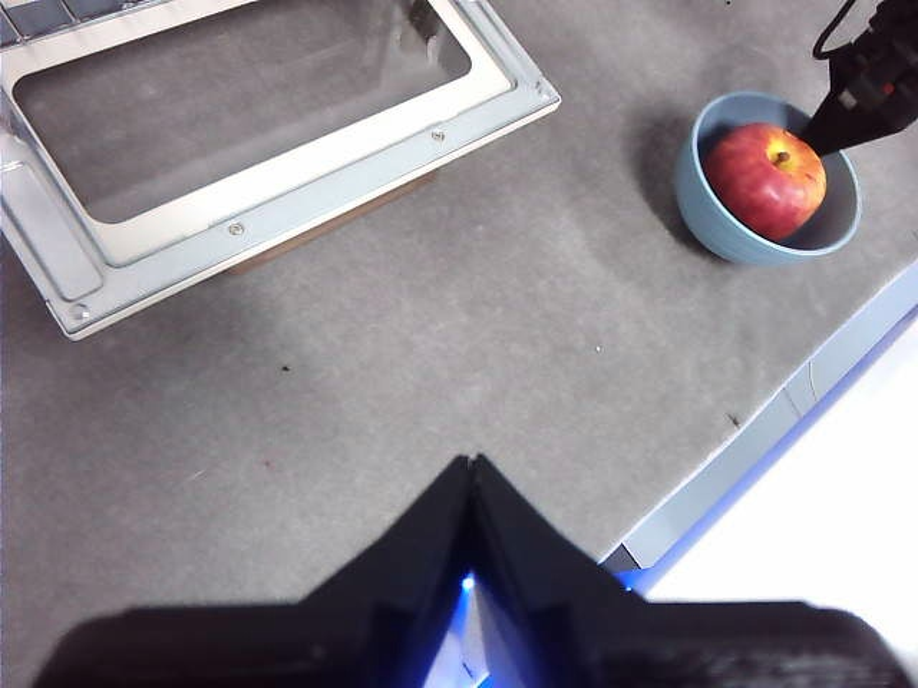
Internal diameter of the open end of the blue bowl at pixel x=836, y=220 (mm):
110
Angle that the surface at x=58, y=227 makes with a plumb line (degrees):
88
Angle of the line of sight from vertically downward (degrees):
23
